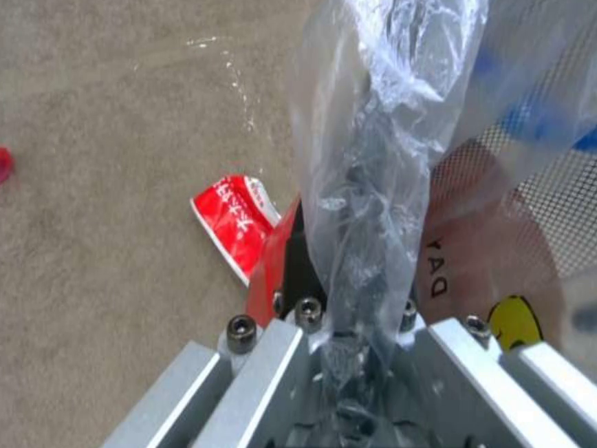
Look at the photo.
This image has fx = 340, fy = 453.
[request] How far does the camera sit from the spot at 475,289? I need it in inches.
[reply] 9.0
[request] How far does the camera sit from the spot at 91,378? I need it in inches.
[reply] 17.1
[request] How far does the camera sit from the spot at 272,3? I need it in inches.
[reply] 27.1
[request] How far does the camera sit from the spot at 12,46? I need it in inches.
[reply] 20.8
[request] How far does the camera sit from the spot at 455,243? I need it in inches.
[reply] 9.4
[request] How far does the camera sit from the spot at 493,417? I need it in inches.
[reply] 2.6
